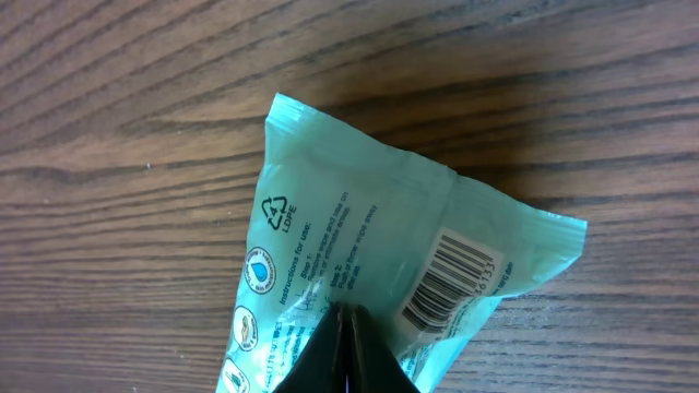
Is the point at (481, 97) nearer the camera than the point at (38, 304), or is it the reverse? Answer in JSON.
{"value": "point at (481, 97)"}
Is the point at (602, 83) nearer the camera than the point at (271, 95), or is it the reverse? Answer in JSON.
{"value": "point at (602, 83)"}
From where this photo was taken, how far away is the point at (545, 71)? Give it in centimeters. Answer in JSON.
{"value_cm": 8.4}
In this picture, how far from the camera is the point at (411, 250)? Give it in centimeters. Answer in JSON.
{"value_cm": 9.0}
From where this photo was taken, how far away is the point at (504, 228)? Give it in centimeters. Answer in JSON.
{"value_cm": 8.9}
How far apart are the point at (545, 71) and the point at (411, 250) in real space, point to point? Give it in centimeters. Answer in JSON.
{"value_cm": 5.4}
